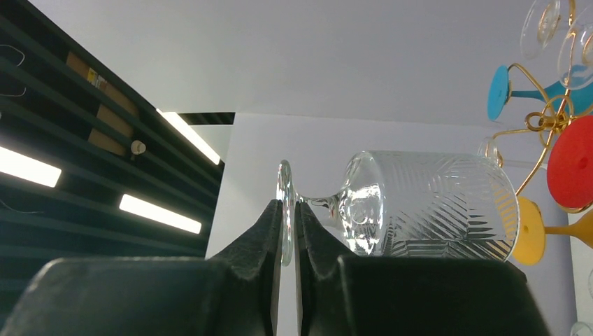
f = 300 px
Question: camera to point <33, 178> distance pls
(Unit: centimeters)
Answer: 145.1

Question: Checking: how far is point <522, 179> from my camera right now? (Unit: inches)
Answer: 31.5

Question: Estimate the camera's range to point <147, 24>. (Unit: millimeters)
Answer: 655

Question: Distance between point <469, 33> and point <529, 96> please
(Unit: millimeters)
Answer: 219

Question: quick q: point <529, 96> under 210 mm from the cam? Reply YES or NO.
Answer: NO.

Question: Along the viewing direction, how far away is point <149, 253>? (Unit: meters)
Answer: 2.352

